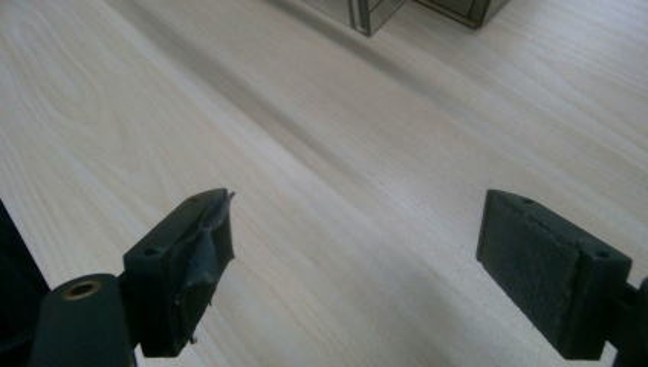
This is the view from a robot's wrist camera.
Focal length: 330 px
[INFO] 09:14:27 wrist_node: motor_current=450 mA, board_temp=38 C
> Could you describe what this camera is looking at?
The camera looks down at a pale surface with a wood-grain pattern, with two dark gripper fingers reaching in from the lower left and lower right. At the top edge, parts of two clear, boxy objects with dark edges can be seen.
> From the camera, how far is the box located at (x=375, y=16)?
19.8 centimetres
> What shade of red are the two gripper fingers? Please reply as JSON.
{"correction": "The gripper fingers are not red.", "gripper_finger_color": "black"}
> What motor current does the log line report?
The log line reports a motor current of 450 mA.
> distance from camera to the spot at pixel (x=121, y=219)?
16.4 centimetres
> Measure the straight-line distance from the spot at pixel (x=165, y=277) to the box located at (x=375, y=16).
18.9 centimetres
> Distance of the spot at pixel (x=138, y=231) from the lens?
16.0 centimetres
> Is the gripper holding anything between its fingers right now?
No, the space between the fingers is empty.
